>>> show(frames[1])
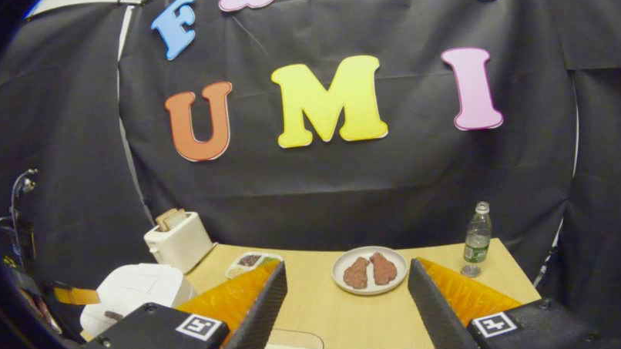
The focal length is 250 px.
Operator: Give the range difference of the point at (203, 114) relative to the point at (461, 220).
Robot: It's 125mm deeper.
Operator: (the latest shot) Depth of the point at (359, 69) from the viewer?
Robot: The camera is 723mm from the point at (359, 69).
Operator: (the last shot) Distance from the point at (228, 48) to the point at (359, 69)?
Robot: It comes to 497mm.
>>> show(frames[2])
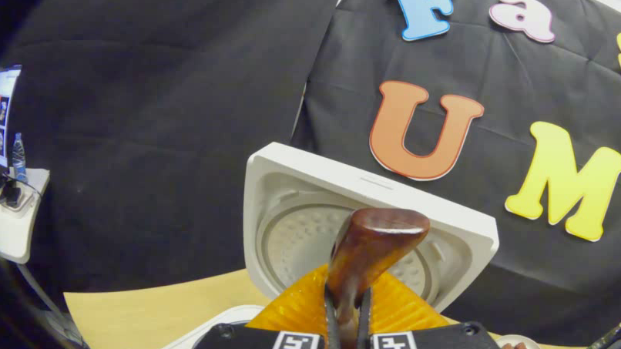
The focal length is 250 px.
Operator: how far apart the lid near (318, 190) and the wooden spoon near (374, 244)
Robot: ~109mm
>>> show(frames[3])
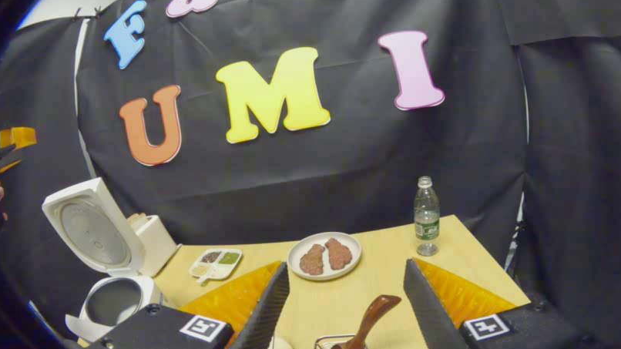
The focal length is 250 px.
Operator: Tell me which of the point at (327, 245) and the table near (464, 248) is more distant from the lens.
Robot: The point at (327, 245) sits farther back.
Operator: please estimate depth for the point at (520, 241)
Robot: It's about 756mm away.
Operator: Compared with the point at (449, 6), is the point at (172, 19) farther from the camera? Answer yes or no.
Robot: Yes.
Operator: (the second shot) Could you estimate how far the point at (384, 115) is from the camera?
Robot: The point at (384, 115) sits about 710mm away.
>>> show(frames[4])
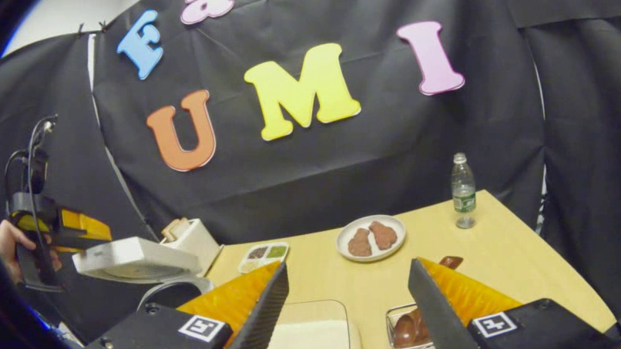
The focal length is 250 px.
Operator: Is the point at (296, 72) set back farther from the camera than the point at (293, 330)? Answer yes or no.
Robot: Yes.
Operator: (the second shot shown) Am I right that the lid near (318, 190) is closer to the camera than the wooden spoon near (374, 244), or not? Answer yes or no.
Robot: No.
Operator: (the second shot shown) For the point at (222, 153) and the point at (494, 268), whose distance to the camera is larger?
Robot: I'd go with the point at (222, 153).
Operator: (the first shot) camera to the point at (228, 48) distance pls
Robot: It's roughly 777mm from the lens.
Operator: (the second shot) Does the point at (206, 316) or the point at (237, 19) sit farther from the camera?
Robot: The point at (237, 19) lies farther out.
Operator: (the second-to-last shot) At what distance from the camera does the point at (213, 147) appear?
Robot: Roughly 828mm.
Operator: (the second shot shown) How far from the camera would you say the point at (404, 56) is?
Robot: Approximately 691mm.
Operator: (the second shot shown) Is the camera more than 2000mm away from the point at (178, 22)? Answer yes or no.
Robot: No.
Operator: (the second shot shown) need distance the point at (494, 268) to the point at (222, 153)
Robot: That's roughly 902mm.
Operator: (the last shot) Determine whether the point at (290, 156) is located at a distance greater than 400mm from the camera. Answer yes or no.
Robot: Yes.
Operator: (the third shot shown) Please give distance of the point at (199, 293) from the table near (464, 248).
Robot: That's roughly 736mm.
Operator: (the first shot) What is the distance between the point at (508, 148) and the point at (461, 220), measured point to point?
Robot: Estimated: 330mm.
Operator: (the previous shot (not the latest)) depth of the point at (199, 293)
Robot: It's about 574mm away.
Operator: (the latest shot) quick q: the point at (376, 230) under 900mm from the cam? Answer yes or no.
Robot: Yes.
